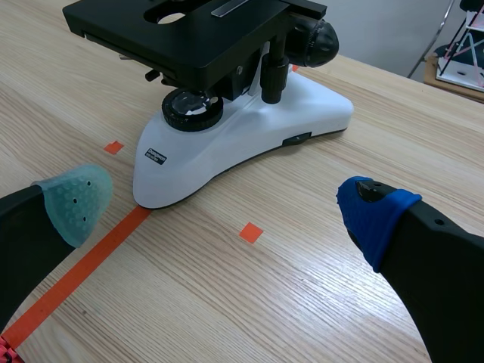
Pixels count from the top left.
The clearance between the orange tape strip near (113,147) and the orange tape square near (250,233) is 19.3 cm.
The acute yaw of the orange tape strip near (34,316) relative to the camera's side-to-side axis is 56°.
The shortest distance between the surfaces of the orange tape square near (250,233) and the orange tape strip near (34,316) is 10.1 cm.
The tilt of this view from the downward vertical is 37°.
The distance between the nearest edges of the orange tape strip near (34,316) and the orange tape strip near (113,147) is 9.3 cm.
